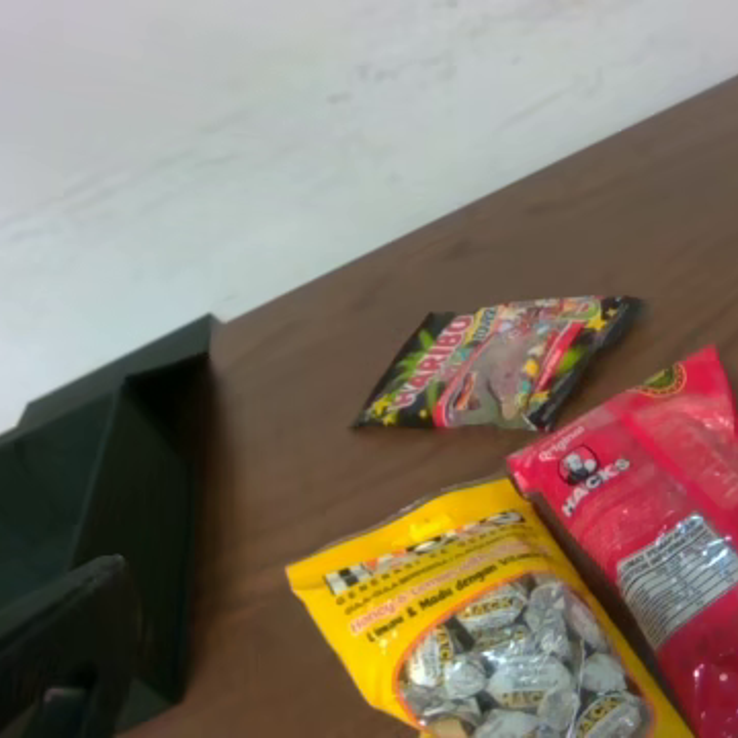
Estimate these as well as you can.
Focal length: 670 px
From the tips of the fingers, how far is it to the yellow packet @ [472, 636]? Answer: That's about 15.0 centimeters.
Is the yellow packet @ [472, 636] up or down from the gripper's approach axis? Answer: Move down.
